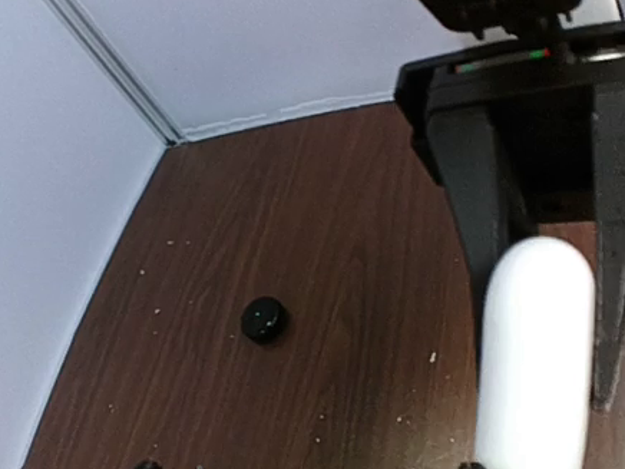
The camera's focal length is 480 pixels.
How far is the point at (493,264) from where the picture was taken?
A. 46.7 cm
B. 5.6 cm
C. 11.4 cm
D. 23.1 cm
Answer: C.
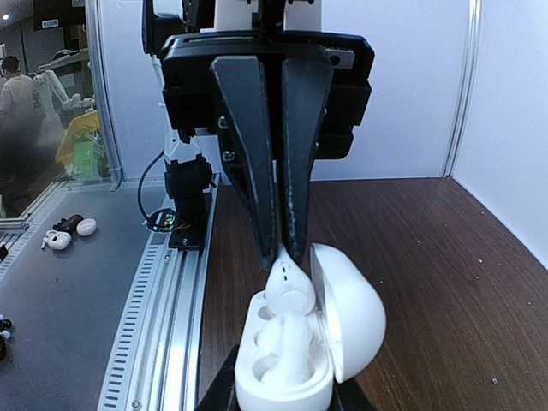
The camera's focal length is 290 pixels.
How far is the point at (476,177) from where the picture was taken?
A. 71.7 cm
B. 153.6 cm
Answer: A.
